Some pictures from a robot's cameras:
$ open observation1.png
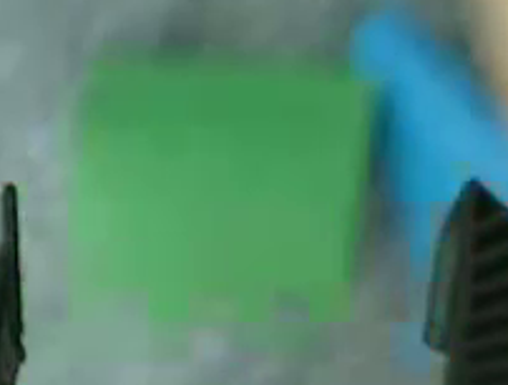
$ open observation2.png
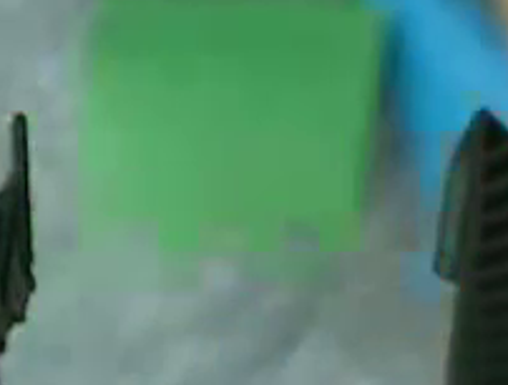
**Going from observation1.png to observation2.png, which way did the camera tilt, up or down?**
down

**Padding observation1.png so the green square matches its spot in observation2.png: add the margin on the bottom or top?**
bottom

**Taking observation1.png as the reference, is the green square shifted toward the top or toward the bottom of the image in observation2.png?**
toward the top

